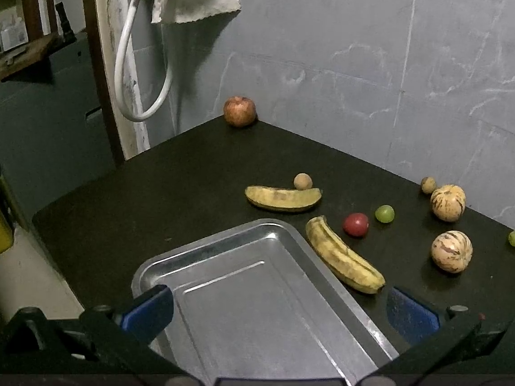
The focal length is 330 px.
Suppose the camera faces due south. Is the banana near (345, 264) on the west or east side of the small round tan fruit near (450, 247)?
east
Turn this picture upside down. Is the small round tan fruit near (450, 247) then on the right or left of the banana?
left
